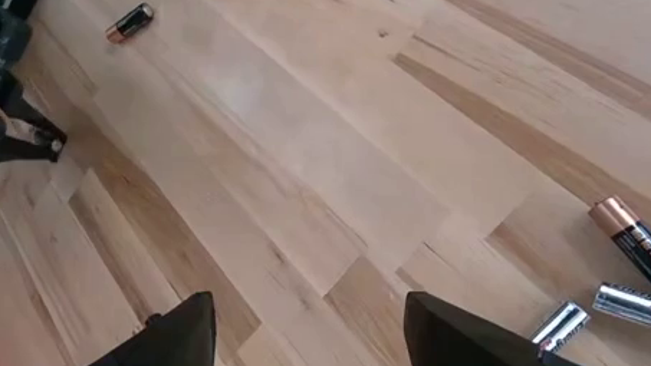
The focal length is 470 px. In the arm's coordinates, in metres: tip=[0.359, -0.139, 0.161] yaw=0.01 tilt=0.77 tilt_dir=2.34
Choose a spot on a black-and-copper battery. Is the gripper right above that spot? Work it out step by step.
Black-and-copper battery: pixel (617, 218)
Where the gripper would land: (469, 310)
Gap right in the picture ≈ 0.067 m
Gap up in the picture ≈ 0.040 m
Picture right, in the arm's axes = (cos(yaw), sin(yaw)) = (cos(0.01), sin(0.01)) = (1.000, 0.010)
Picture up, in the arm's axes = (-sin(yaw), cos(yaw)) = (-0.010, 1.000)
Move = gap right × picture right + gap up × picture up = 0.067 × (1.000, 0.010) + 0.040 × (-0.010, 1.000) = (0.067, 0.041) m
Goal = tip + move = (0.359, -0.139) + (0.067, 0.041) = (0.426, -0.098) m
Length of the move = √(0.067² + 0.041²) = 0.079 m
Lined up (within 0.02 m)? 0.079 ≥ 0.02, so no
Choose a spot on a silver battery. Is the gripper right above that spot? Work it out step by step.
Silver battery: pixel (569, 317)
Where the gripper would land: (469, 310)
Gap right in the picture ≈ 0.045 m
Gap up in the picture ≈ -0.002 m
Picture right, in the arm's axes = (cos(yaw), sin(yaw)) = (cos(0.01), sin(0.01)) = (1.000, 0.010)
Picture up, in the arm's axes = (-sin(yaw), cos(yaw)) = (-0.010, 1.000)
Move = gap right × picture right + gap up × picture up = 0.045 × (1.000, 0.010) + (-0.002) × (-0.010, 1.000) = (0.045, -0.002) m
Goal = tip + move = (0.359, -0.139) + (0.045, -0.002) = (0.404, -0.141) m
Length of the move = √(0.045² + (-0.002)²) = 0.045 m
Lined up (within 0.02 m)? 0.045 ≥ 0.02, so no
